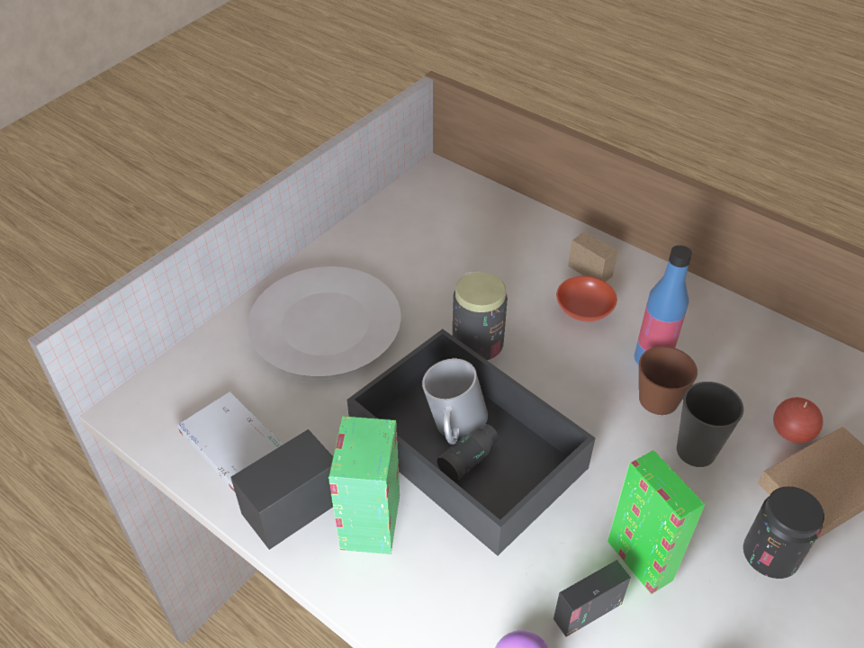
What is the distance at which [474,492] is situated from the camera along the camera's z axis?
4.097ft

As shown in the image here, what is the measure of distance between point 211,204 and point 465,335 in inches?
73.08

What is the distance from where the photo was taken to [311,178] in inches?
60.67

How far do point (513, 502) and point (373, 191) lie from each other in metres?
0.736

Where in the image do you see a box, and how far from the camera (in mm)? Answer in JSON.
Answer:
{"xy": [365, 484], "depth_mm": 1066}

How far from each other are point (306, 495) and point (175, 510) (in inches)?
23.96

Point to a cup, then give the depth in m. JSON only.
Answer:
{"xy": [710, 409], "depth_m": 1.278}

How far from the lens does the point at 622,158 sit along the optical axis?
1.521 metres

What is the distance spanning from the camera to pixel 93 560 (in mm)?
2070

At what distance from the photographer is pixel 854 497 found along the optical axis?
1.210 metres

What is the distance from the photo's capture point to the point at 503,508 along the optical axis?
4.037 ft

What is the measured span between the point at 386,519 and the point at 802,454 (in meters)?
0.611

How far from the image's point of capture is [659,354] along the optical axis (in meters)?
1.349

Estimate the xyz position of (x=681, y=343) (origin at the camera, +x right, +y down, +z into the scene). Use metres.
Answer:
(0.415, 0.032, 1.452)

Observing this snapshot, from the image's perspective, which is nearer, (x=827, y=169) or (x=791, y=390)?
(x=791, y=390)

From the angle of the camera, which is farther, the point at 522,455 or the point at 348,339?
the point at 348,339

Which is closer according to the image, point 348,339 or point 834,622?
point 834,622

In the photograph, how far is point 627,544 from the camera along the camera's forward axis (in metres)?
1.148

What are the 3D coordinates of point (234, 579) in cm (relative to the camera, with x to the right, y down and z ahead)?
(-44.8, 57.8, 198.1)
